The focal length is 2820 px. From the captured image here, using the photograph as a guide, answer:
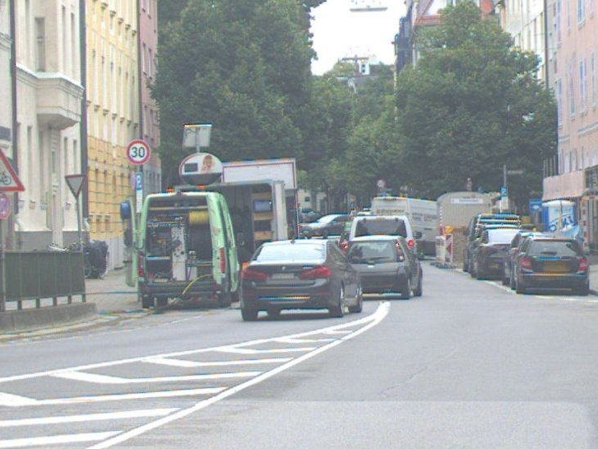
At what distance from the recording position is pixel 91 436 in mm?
20822

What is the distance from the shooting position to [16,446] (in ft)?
65.5

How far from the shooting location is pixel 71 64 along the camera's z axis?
7895 cm

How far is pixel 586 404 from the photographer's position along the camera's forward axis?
82.1 ft
